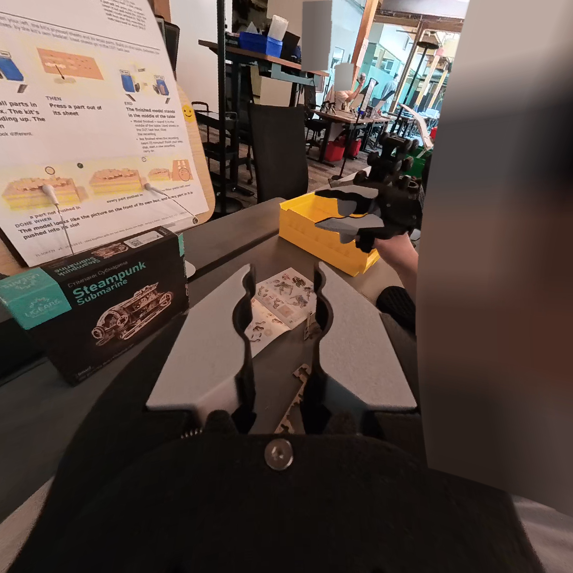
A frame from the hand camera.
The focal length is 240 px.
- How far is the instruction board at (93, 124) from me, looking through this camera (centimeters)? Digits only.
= 31.7
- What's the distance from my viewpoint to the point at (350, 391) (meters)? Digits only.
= 0.066
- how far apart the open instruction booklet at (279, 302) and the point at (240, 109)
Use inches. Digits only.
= 112.8
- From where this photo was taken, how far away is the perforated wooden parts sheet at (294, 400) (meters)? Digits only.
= 0.370
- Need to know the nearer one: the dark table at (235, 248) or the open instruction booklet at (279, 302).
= open instruction booklet
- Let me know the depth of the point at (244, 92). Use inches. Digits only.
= 95.5
